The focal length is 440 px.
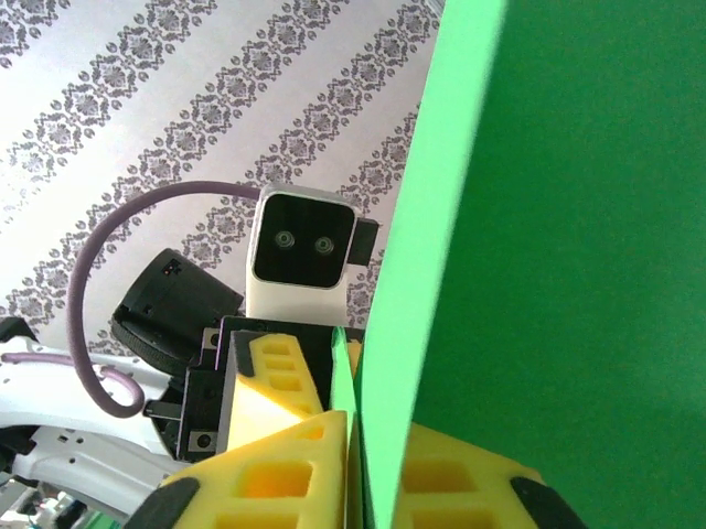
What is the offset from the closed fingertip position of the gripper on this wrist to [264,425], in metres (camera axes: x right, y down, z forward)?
(-0.027, 0.011, 0.034)

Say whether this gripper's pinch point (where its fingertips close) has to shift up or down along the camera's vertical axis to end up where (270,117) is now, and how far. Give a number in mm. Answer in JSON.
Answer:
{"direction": "up", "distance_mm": 289}

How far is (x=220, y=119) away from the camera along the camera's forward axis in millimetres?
704

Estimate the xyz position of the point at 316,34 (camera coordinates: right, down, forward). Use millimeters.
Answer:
(-62, -393, 721)

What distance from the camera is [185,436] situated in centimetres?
18.8

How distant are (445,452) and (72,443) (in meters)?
0.46

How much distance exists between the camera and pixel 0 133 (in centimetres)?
64.0

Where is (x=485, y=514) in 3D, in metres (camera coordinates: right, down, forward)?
(0.018, 0.033, 0.058)

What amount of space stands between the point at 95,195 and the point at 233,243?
223 millimetres

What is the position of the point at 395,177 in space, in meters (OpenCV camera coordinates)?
(0.077, -0.167, 0.794)

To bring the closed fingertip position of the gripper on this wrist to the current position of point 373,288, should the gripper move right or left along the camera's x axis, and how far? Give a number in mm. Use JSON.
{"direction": "right", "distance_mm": 37}

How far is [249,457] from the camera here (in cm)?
7.0

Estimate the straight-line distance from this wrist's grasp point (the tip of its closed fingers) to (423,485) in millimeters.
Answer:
25

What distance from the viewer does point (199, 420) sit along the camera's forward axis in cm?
18.9

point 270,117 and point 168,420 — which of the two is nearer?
point 168,420

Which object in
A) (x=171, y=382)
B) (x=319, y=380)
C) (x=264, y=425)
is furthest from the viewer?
(x=171, y=382)

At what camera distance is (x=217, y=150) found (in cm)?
71.0

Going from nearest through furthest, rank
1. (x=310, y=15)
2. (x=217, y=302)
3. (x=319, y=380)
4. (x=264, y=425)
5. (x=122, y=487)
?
(x=264, y=425) → (x=319, y=380) → (x=217, y=302) → (x=122, y=487) → (x=310, y=15)

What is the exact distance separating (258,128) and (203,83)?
0.11 meters

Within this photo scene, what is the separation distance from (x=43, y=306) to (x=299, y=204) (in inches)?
27.35

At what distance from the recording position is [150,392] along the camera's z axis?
316 millimetres

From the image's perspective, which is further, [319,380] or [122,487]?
[122,487]

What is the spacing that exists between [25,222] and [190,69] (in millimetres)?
349

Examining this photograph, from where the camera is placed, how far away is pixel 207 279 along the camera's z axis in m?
0.27

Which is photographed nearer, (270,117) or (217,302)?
(217,302)

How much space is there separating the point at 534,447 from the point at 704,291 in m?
0.07

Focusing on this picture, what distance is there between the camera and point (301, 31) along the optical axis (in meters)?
0.71
